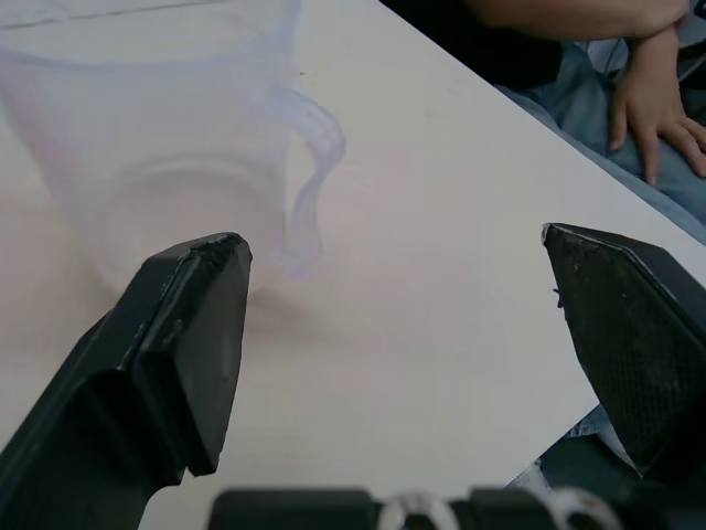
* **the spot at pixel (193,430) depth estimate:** 63 millimeters
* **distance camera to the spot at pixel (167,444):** 61 millimeters
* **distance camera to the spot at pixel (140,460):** 61 millimeters
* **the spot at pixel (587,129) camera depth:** 627 millimeters
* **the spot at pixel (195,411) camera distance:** 63 millimeters
